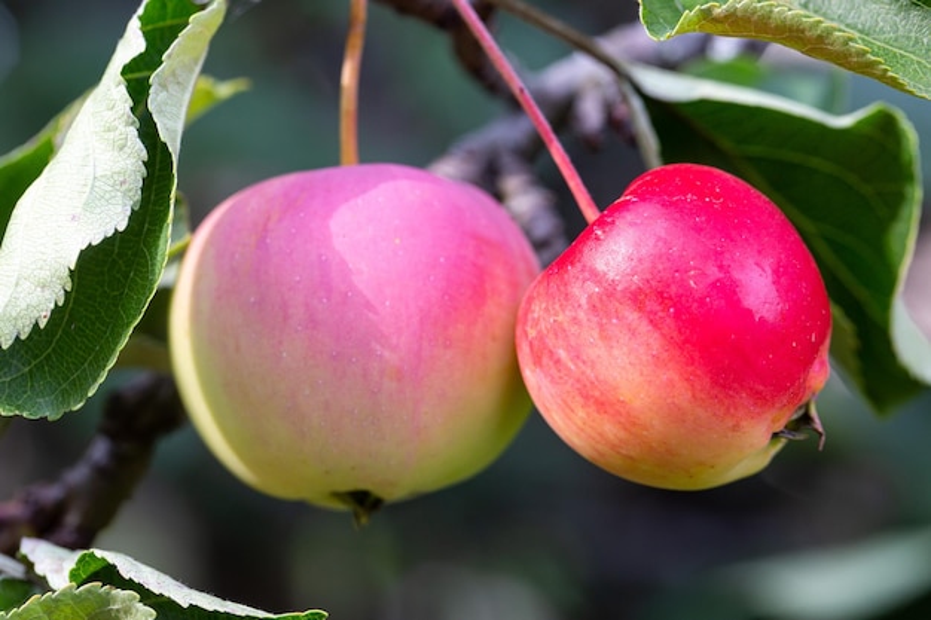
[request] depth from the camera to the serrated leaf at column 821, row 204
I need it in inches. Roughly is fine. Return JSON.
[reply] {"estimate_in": 11}
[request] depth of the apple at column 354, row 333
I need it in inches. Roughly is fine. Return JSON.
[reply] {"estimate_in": 9}
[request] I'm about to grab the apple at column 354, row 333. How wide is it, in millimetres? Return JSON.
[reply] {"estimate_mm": 46}
